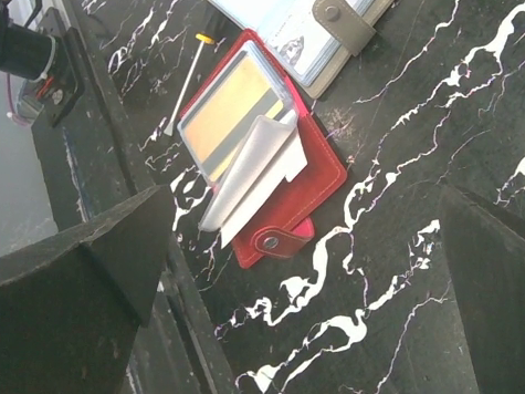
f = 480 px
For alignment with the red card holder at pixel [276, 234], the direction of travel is left.
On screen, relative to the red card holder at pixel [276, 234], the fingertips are higher.
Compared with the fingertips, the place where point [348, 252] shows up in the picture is lower.
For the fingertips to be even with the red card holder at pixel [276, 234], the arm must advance 0.06 m.
